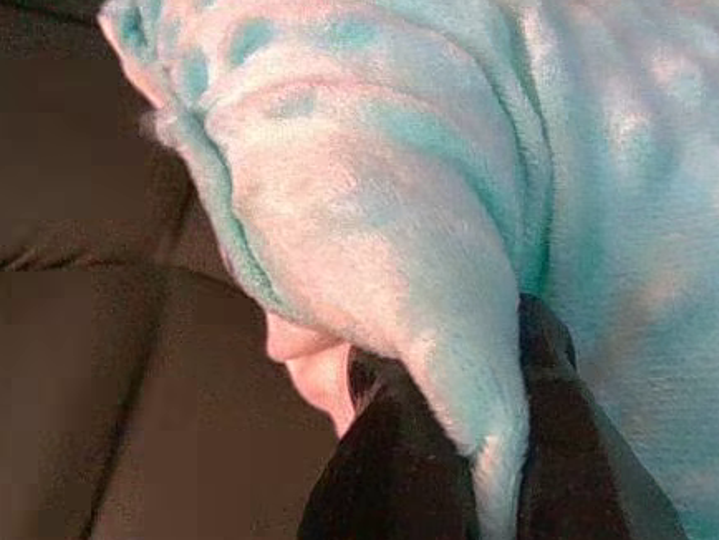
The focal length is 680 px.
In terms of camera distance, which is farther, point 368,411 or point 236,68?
point 236,68

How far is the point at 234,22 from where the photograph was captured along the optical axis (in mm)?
126

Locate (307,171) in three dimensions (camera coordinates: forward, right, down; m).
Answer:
(0.088, -0.007, -0.013)

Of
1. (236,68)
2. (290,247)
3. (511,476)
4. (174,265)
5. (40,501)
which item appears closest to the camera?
(511,476)

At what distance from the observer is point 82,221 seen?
47.5 cm

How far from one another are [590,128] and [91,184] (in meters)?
0.450

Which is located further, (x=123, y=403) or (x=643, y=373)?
(x=123, y=403)

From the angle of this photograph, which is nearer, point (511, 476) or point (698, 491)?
point (511, 476)

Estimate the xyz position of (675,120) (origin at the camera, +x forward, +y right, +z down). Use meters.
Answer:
(0.117, 0.057, -0.027)

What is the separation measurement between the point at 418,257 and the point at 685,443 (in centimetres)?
5.4

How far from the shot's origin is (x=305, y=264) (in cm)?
8.2

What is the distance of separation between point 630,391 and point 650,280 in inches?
0.72

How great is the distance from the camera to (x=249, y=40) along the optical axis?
122 millimetres

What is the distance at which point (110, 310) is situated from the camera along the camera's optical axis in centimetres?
43.6

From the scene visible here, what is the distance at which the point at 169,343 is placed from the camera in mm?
439

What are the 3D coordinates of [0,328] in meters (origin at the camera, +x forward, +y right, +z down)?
(0.404, -0.207, 0.035)

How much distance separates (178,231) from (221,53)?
1.278ft

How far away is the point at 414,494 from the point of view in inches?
2.36

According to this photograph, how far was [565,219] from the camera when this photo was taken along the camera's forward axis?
0.107 m

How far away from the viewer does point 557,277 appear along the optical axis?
105 millimetres

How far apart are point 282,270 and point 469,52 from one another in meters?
0.055

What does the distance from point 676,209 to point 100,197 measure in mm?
454

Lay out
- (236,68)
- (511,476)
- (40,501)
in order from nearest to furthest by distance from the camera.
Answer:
(511,476)
(236,68)
(40,501)
